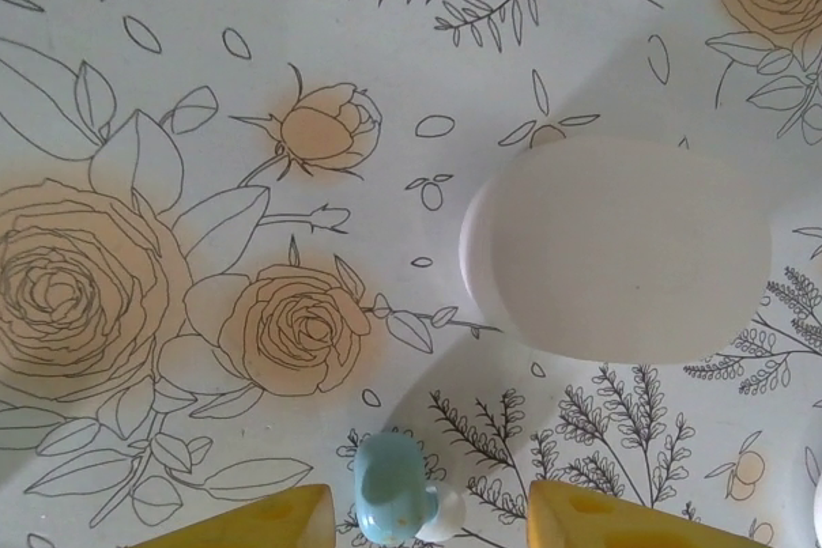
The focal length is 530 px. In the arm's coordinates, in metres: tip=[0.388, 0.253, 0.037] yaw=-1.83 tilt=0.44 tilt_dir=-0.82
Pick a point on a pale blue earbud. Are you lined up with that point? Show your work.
Pale blue earbud: pixel (402, 507)
Where the gripper would land: (422, 492)
Gap right in the picture: about -0.005 m
Gap up in the picture: about -0.002 m
Picture right, in the arm's axes = (cos(yaw), sin(yaw)) = (cos(-1.83), sin(-1.83)) = (-0.256, -0.967)
Picture up, in the arm's axes = (-sin(yaw), cos(yaw)) = (0.967, -0.256)
Move = gap right * picture right + gap up * picture up = -0.005 * (-0.256, -0.967) + (-0.002) * (0.967, -0.256) = (-0.001, 0.005) m
New position = tip + move = (0.388, 0.253) + (-0.001, 0.005) = (0.387, 0.258) m
Distance to move = sqrt((-0.001)^2 + 0.005^2) = 0.005 m
Lined up (within 0.02 m)? 0.005 < 0.02, so yes
